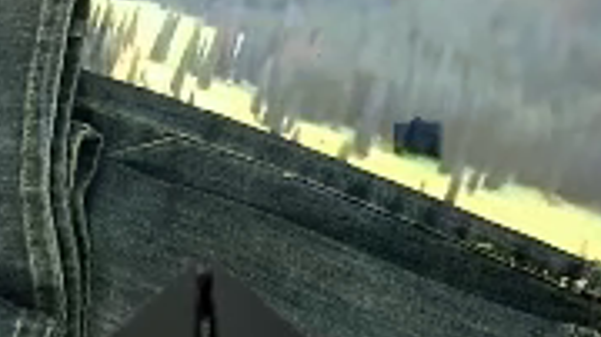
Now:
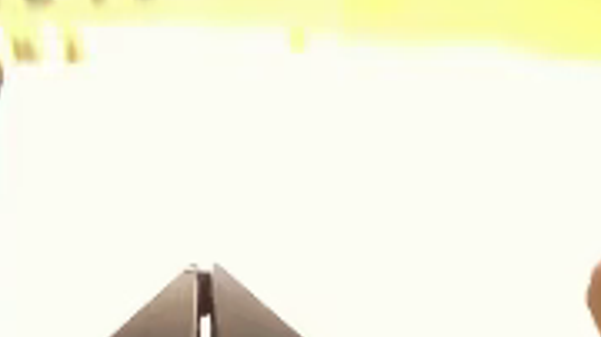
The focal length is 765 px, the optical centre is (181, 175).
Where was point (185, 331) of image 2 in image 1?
moved
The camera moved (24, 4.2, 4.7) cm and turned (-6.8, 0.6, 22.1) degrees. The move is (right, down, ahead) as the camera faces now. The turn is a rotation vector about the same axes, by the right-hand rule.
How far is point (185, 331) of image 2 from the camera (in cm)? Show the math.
Match in image 1: it moved, so can't triangulate
Depth by eye ≈ 12.6 cm
